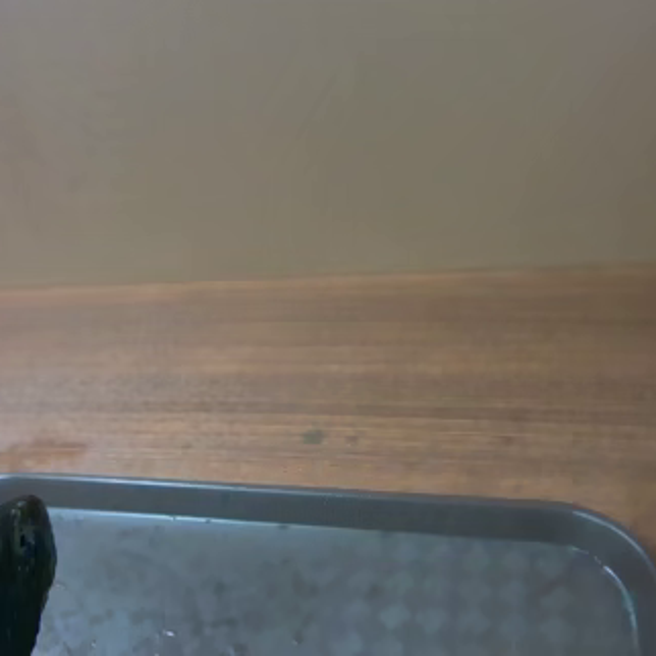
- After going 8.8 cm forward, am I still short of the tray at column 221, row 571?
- yep
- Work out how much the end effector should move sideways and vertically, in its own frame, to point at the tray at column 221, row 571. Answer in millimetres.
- It's 77 mm to the left and 197 mm down in the gripper's frame.
